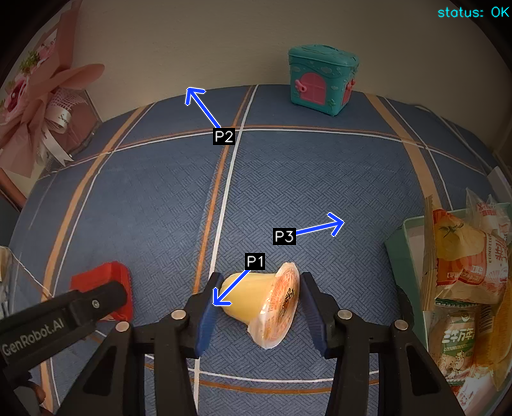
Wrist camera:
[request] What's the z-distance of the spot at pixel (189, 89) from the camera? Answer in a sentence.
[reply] The depth is 28.6 cm.
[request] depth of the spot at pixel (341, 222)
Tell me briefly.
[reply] Estimated at 14.0 cm.
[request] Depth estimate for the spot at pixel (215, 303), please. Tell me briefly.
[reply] Somewhere near 9.6 cm.
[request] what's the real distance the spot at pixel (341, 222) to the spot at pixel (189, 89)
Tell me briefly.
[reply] approx 34.8 cm
